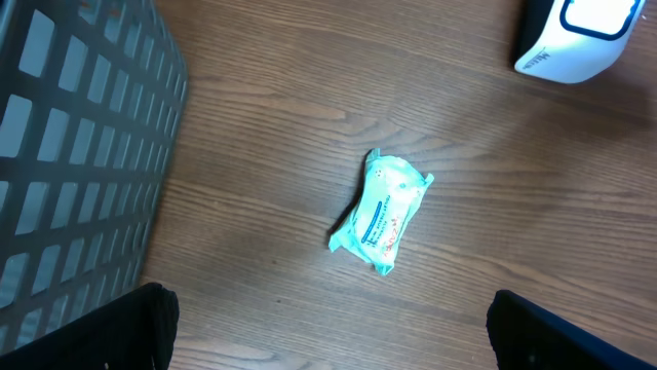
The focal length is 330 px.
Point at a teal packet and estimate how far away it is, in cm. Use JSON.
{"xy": [368, 234], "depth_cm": 35.3}
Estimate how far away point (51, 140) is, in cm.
16.7
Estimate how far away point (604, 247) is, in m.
0.404
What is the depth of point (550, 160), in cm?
40.3
